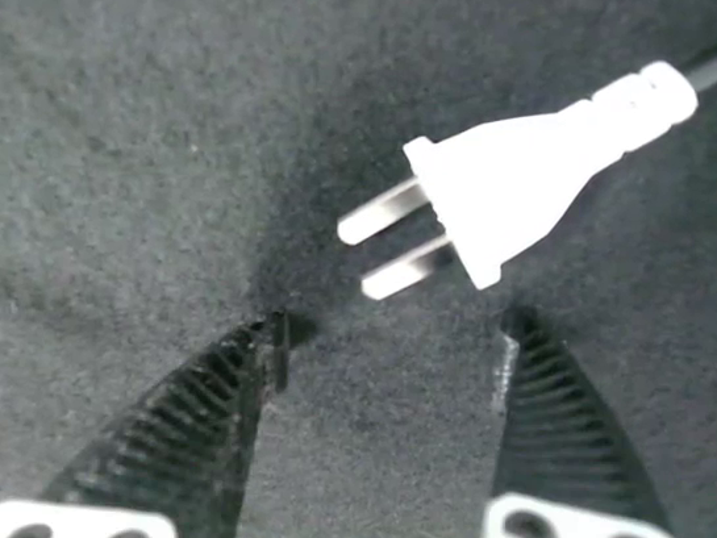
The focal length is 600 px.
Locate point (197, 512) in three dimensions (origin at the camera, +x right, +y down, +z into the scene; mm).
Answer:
(-22, 34, 83)

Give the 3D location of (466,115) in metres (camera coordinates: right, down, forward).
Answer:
(0.017, -0.024, 0.094)

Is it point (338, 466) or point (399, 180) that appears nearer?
point (399, 180)

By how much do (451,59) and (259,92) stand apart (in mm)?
30

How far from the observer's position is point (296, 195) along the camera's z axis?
0.334 feet

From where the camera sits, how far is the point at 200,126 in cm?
9.5

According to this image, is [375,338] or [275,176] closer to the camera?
[275,176]

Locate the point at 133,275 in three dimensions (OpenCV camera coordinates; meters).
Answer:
(-0.043, 0.001, 0.112)

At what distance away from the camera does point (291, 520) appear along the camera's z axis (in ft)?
0.501

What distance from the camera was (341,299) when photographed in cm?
11.5

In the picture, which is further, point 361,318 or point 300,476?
point 300,476

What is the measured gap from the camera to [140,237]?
0.107 meters

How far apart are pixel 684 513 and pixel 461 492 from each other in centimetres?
5.4

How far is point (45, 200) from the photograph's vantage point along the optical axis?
0.103 metres

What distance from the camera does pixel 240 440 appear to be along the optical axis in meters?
0.100

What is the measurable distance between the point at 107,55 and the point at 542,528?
0.090 metres

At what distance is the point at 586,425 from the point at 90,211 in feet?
0.294

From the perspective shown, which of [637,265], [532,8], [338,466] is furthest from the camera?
[338,466]

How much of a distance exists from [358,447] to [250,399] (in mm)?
41

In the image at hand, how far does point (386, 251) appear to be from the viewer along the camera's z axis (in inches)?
4.29

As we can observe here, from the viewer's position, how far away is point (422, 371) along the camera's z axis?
126 millimetres

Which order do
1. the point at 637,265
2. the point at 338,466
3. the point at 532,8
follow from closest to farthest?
the point at 532,8, the point at 637,265, the point at 338,466

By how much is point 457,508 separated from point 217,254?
88 mm
